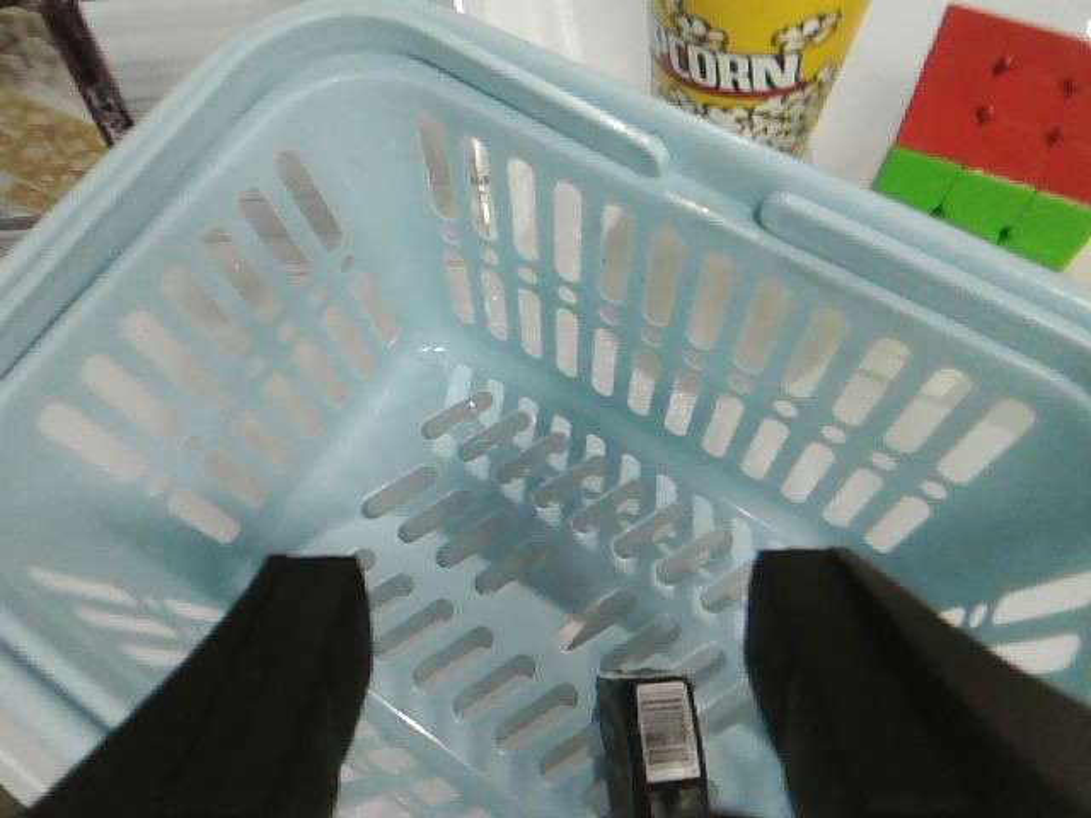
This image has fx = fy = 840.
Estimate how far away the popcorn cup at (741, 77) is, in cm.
39.4
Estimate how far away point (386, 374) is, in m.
0.406
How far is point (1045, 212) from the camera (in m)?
0.347
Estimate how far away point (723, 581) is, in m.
0.369
